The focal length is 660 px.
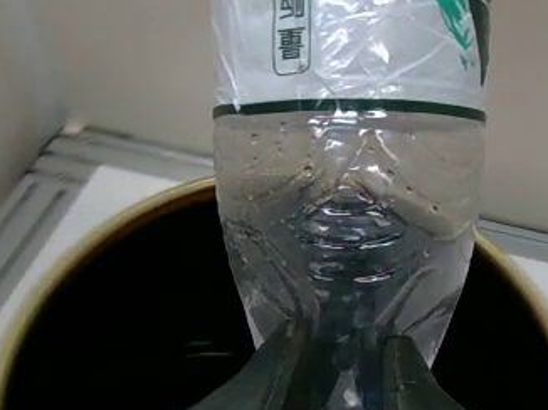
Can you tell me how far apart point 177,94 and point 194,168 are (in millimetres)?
75

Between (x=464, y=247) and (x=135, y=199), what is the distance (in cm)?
56.3

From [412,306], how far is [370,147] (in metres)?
0.035

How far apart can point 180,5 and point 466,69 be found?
1.726 feet

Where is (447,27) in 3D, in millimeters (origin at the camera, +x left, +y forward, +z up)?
(-36, 135, 36)

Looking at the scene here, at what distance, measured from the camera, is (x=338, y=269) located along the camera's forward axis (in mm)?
137

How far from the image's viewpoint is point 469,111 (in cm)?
13.7

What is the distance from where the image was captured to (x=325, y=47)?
13.7 cm

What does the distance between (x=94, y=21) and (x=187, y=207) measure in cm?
40.8

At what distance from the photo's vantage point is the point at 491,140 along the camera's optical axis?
1.998 feet

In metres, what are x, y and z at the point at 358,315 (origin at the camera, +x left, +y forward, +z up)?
(-0.018, 0.137, -0.023)

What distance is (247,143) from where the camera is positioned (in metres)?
0.145

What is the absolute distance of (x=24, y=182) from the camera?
70.5cm

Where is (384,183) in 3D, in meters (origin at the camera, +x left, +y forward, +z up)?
(-0.023, 0.135, 0.004)

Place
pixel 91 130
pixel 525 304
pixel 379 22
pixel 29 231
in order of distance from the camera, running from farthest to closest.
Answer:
pixel 91 130
pixel 29 231
pixel 525 304
pixel 379 22

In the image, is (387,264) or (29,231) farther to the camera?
(29,231)

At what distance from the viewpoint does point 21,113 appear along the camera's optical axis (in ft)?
2.400

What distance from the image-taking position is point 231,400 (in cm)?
9.7

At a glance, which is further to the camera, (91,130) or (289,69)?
(91,130)

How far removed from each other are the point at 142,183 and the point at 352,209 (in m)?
0.579

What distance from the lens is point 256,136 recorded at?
14.4 centimetres

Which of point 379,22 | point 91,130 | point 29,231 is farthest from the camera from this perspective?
point 91,130

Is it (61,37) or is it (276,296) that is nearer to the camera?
(276,296)
